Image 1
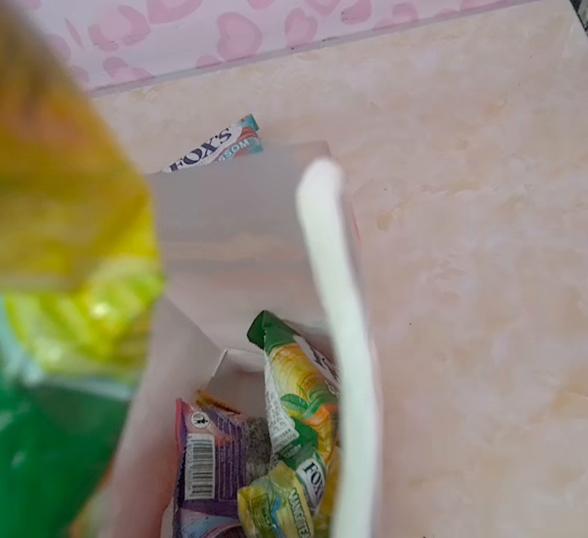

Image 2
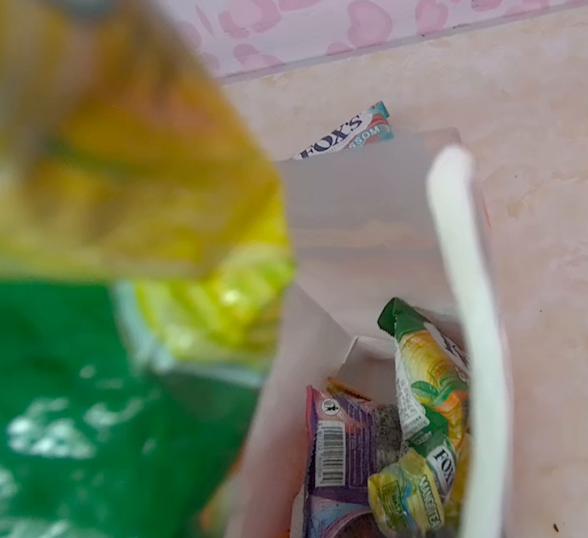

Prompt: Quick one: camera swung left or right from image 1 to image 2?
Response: left

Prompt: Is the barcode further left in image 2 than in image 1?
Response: no

